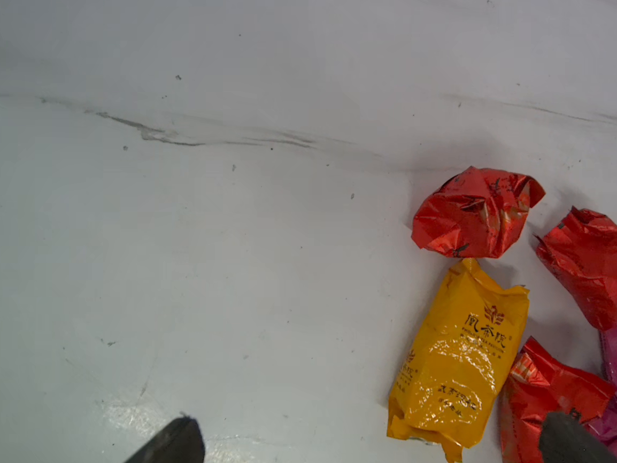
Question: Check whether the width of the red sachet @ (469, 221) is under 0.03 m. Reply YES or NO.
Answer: NO

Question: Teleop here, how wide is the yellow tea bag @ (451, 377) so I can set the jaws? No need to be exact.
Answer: 0.06 m

